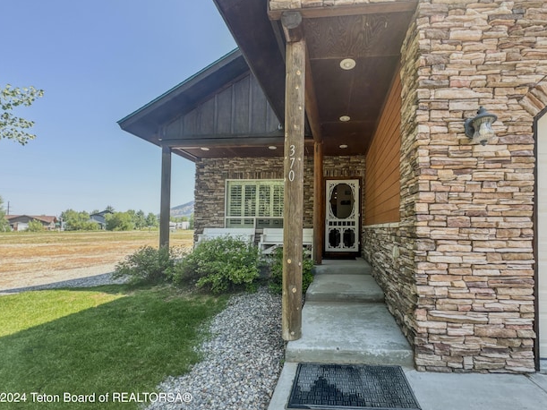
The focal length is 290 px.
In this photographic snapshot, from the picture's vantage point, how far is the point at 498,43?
2.27 meters

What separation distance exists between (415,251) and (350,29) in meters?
2.12

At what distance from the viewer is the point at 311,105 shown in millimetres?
3885

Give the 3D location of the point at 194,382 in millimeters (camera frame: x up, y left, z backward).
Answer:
(-1411, 624, -2293)

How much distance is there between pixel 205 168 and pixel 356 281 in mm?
5233

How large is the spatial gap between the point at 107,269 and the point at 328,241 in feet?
20.0

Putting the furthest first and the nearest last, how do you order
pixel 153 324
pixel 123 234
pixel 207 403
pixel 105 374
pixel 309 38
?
pixel 123 234 → pixel 153 324 → pixel 309 38 → pixel 105 374 → pixel 207 403

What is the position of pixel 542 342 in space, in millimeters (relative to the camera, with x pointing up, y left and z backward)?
(-1118, -2197, -2314)

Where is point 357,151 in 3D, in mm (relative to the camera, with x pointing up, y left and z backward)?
(1280, -2021, -6812)

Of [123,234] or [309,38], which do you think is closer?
[309,38]

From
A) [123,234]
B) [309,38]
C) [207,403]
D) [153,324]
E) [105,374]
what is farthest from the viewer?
[123,234]

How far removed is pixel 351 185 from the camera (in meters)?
7.22

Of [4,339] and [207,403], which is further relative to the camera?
[4,339]

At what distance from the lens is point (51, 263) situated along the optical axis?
29.6 ft

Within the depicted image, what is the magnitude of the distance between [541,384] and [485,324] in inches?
18.6

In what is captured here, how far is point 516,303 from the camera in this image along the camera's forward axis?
2.20 m

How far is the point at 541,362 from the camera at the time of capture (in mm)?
2279

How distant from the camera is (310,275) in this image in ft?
15.5

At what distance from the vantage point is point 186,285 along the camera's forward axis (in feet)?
17.2

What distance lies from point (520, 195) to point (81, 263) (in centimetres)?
1070

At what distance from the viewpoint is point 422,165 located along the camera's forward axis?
2.32 meters

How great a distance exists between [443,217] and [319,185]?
3.46 meters
